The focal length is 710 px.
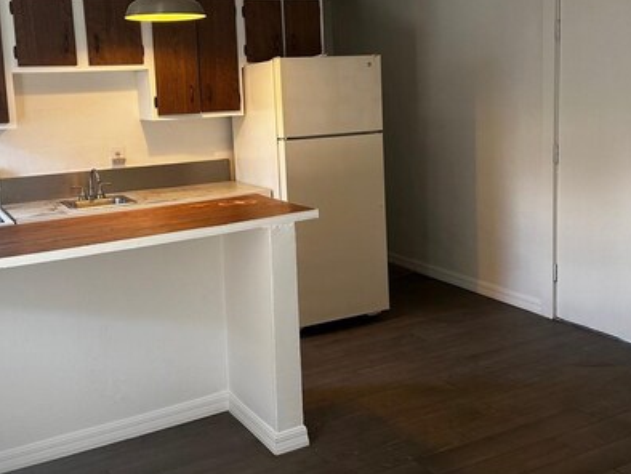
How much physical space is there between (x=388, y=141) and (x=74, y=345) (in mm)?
3402

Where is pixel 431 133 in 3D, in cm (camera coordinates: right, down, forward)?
(85, -76, 523)

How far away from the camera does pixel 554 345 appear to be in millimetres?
4081

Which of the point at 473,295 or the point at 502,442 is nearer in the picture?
the point at 502,442

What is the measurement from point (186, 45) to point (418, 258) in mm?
2483

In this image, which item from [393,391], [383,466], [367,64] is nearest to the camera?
[383,466]

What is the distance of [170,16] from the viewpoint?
3.22 meters

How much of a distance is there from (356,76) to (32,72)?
6.14 feet

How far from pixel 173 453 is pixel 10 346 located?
800 millimetres

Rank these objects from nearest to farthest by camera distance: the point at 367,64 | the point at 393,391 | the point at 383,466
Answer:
the point at 383,466 → the point at 393,391 → the point at 367,64

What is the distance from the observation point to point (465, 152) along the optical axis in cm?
494

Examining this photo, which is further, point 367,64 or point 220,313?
point 367,64

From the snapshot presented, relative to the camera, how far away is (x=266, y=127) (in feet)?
13.9

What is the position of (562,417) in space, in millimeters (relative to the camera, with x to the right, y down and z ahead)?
(1085, 787, 3266)

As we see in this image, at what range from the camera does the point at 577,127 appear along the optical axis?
411cm

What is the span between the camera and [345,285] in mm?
4462

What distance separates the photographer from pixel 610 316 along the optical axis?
415 cm

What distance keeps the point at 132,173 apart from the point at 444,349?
216 centimetres

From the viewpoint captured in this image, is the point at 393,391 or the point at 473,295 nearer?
the point at 393,391

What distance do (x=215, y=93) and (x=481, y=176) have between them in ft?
6.13

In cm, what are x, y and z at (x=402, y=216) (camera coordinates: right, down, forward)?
(69, -16, 571)

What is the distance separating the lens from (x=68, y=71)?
3913mm

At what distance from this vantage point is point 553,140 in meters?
4.25
